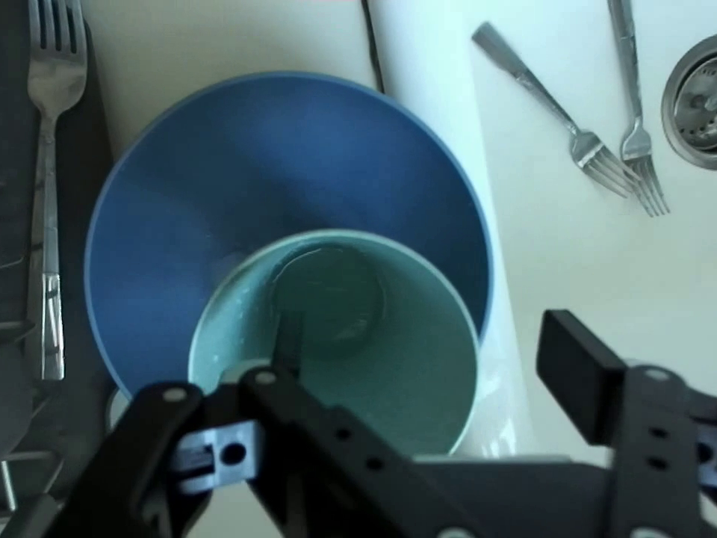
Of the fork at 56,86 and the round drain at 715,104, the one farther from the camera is the round drain.
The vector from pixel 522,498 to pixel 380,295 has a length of 7.6 inches.
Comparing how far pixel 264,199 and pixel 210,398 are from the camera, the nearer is pixel 210,398.
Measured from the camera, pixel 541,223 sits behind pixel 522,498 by 15.4 inches.
